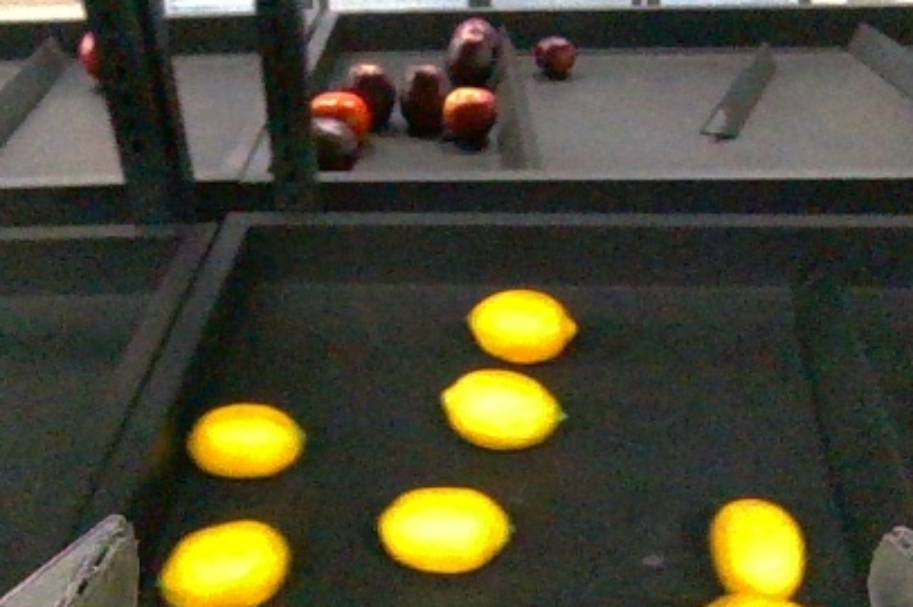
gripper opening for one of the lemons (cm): 6
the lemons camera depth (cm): 61
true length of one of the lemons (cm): 9
